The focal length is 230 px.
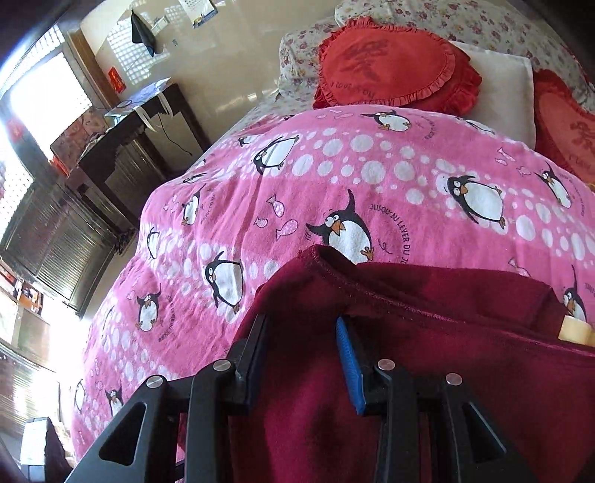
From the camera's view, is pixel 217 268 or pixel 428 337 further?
pixel 217 268

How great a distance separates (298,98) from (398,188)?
645 millimetres

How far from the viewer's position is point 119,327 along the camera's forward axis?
0.698 ft

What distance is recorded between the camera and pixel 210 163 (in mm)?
382

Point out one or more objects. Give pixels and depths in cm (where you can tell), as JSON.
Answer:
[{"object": "pink penguin blanket", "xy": [372, 174], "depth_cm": 16.0}, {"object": "glossy cream wall", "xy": [238, 55]}, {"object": "white pillow", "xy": [498, 86]}, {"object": "window", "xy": [44, 104]}, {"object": "dark wooden side table", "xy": [105, 150]}]

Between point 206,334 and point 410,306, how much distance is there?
0.170 metres

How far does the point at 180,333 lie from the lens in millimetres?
198

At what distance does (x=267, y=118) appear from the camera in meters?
0.467

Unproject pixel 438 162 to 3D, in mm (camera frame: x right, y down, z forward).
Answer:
(116, -84, 152)

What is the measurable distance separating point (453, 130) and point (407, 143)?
7.0 centimetres

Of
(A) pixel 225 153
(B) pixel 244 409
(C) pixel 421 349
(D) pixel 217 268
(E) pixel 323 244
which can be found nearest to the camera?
(B) pixel 244 409

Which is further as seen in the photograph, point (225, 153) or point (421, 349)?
point (225, 153)

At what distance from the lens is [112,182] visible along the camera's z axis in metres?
1.456

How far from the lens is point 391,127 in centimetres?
17.2

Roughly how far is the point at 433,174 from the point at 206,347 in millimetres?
243

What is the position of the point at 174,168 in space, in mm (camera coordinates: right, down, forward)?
(-1210, -931, 1867)

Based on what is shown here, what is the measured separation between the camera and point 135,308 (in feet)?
0.729

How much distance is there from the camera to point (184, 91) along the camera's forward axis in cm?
107.4
